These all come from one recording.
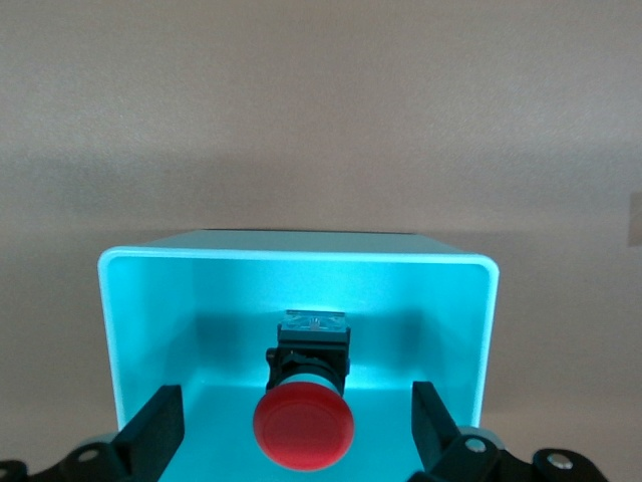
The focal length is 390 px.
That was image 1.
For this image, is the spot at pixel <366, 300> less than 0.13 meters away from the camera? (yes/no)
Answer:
no
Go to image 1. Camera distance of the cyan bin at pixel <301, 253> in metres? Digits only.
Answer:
0.137
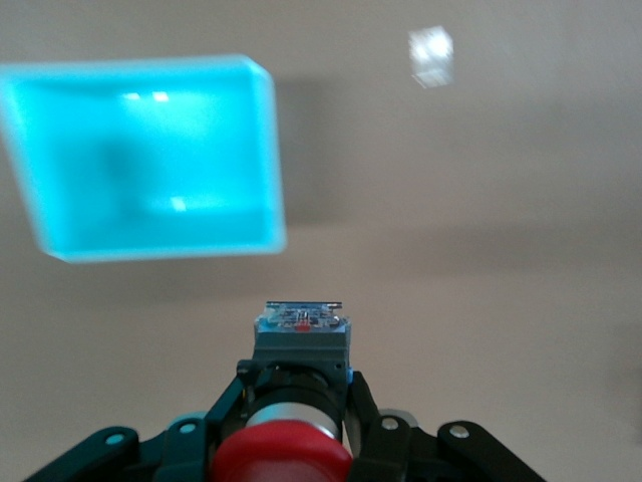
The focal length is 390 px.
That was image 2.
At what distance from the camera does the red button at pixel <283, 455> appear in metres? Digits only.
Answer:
0.093
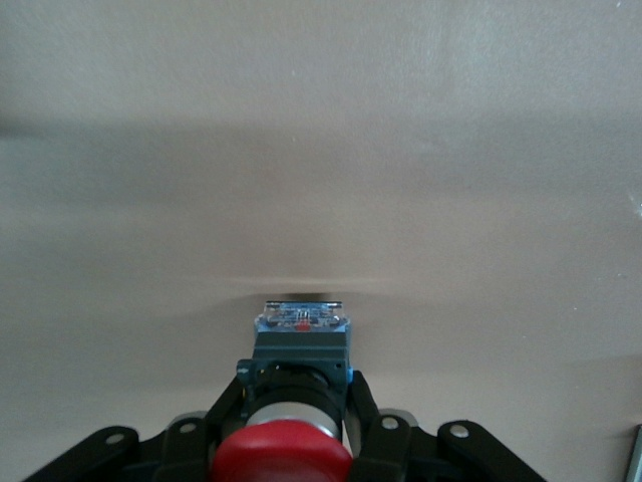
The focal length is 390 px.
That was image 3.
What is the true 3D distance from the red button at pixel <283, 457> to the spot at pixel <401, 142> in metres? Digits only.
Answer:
0.120
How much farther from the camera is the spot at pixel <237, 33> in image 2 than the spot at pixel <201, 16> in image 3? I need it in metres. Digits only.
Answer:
0.127
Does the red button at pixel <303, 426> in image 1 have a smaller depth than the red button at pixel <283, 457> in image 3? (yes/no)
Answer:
no
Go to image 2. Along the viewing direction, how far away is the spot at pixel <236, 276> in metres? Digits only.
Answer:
0.324
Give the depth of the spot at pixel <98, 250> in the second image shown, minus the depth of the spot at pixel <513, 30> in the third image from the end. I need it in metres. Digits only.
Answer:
0.067
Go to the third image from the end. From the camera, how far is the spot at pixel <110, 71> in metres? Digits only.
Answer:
0.189
